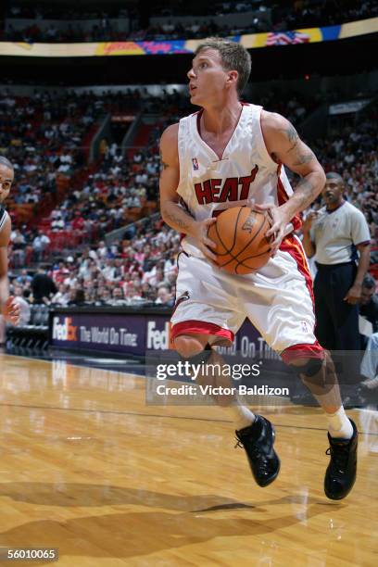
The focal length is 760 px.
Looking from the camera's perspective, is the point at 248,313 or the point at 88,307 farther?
the point at 88,307

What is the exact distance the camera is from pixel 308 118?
83.3 feet

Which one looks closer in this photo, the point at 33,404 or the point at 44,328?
the point at 33,404

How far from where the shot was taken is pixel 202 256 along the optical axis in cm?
349

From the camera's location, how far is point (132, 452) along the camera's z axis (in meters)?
4.49

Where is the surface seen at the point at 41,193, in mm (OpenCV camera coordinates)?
(-4903, -2997, 25234)

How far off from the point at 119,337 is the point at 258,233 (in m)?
8.68

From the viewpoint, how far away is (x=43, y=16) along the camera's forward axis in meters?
31.2

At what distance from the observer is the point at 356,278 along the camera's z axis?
6.44m

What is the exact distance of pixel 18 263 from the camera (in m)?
20.5

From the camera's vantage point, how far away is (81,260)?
18406 mm

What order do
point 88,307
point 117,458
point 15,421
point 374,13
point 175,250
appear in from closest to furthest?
point 117,458
point 15,421
point 88,307
point 175,250
point 374,13

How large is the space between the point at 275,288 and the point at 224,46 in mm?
1135

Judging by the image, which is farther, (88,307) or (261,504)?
(88,307)

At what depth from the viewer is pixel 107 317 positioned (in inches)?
468

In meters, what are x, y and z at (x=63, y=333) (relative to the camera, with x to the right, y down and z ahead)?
(-2.21, 0.89, 13.38)

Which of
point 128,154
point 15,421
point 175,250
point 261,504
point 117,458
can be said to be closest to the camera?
point 261,504

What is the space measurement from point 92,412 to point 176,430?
1127mm

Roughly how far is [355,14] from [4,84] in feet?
49.7

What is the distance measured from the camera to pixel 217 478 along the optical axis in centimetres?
387

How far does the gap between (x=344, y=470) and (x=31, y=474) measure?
1576 mm

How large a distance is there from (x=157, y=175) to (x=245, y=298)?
20359mm

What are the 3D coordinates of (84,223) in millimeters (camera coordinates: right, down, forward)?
(-2886, -1655, 21062)
